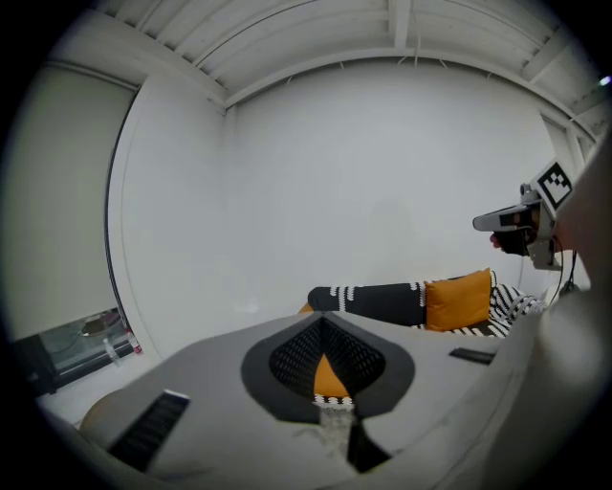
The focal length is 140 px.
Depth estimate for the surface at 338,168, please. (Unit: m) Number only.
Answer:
0.985
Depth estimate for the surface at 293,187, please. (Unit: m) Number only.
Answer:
1.092
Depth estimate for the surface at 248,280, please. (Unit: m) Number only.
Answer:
1.279
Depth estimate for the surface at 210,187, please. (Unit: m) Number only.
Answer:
1.086
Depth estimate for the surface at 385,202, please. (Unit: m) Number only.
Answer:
0.915
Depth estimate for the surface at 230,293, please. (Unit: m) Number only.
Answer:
1.177
